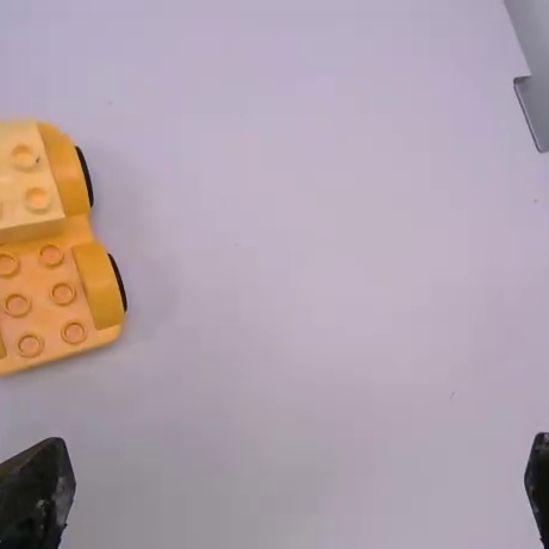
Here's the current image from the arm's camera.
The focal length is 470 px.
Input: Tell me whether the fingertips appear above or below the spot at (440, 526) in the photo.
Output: above
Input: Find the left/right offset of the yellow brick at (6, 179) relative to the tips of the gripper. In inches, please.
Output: 4.1 in left
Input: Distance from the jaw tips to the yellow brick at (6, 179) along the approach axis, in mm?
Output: approx. 93 mm
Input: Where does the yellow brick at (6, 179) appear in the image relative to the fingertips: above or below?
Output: above
